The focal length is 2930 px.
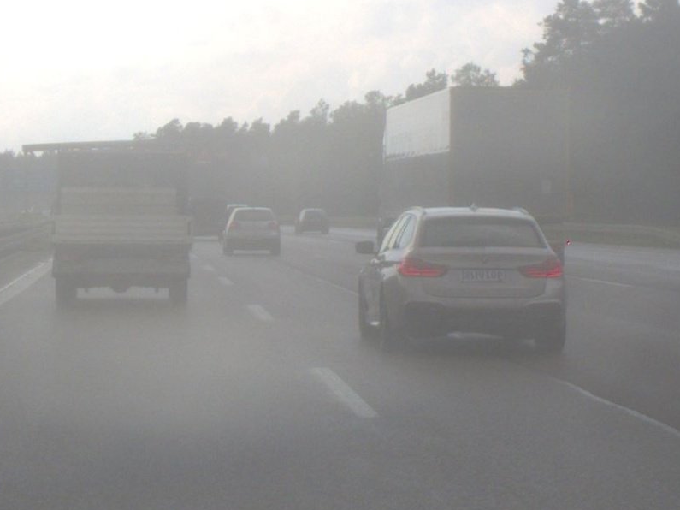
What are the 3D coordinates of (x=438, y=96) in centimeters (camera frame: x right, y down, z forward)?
(204, -327, 6097)

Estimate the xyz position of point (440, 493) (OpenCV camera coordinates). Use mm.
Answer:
(524, 1244, 15429)

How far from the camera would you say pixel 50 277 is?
41.1 m

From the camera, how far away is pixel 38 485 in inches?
620

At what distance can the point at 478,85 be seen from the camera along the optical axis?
2395 inches

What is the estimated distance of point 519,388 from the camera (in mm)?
27706

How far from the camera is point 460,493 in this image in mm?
15478

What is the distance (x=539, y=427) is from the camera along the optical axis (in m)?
27.6

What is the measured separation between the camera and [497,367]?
27.5 m

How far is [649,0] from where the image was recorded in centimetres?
6083

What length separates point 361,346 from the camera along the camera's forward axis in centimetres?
2768

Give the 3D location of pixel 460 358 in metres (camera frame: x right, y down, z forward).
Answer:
(1.13, 0.96, 27.65)
